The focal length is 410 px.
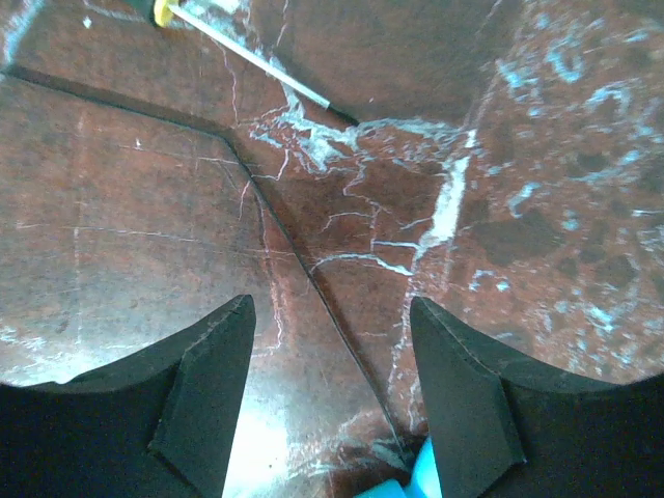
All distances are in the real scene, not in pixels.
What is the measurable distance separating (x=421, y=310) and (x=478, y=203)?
0.06 meters

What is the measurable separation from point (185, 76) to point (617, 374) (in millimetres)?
221

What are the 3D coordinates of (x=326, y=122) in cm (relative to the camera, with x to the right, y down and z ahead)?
(-0.3, -4.8, 15.2)

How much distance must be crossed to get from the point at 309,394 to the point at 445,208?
98 millimetres

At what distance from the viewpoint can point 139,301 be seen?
16.5 cm

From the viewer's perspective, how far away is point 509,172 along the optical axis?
16.0cm

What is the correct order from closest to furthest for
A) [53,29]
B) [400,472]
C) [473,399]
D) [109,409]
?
[109,409] → [473,399] → [53,29] → [400,472]

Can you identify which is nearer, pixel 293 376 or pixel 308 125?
pixel 308 125

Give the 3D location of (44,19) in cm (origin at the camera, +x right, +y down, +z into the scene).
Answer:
(-10.1, -8.1, 14.0)

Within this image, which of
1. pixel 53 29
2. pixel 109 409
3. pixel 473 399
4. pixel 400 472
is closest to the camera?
pixel 109 409

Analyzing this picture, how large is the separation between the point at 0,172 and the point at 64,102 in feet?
0.12

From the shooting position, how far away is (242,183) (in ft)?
0.51

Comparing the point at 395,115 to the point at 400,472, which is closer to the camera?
the point at 395,115

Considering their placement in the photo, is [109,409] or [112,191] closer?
[109,409]

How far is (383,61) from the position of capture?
0.15 m

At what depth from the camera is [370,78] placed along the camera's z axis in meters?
0.15

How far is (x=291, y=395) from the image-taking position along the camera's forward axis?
7.00 inches

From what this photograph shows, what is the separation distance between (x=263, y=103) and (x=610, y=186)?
14.1cm

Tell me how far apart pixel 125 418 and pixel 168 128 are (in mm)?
115

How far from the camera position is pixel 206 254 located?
162mm

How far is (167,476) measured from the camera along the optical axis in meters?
0.08

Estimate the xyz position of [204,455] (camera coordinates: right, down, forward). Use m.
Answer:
(-0.033, 0.052, 0.102)

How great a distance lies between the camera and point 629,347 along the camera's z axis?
18.0 centimetres
